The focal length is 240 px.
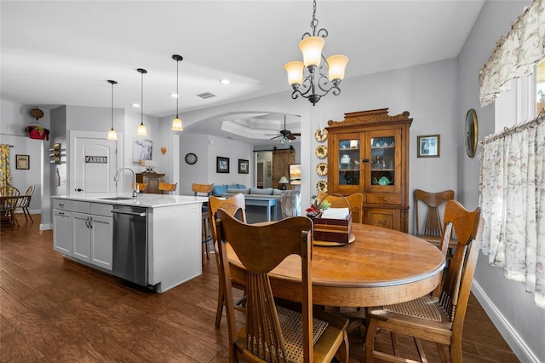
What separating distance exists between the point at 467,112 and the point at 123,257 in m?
4.08

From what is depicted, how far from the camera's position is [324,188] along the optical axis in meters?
3.92

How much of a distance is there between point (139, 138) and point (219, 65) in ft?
11.7

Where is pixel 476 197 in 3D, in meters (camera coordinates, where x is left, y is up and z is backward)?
(-2.06, -0.16, -2.45)

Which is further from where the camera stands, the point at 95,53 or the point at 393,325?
the point at 95,53

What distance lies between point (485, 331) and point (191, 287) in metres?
2.62

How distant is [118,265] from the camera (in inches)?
103

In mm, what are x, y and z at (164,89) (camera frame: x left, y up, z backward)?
(1896, 1626, -4270)

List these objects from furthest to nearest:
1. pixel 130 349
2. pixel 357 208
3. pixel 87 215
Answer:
pixel 87 215 > pixel 357 208 > pixel 130 349

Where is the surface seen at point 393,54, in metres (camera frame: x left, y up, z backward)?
(-1.54, 1.60, -3.08)

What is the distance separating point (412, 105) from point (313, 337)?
341cm

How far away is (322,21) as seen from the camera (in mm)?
2422

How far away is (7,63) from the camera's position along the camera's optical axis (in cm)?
332

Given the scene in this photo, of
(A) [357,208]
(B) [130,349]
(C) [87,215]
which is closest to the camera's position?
(B) [130,349]

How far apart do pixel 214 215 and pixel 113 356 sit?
111cm

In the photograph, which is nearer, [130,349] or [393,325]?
[393,325]

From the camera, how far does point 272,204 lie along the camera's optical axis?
5.58m

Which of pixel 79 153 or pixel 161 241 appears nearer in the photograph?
pixel 161 241

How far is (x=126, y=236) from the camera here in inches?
100

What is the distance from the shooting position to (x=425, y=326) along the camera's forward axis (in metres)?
1.13

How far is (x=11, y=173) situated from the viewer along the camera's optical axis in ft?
21.8

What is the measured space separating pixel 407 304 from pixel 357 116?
2.57 meters

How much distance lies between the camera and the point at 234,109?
197 inches
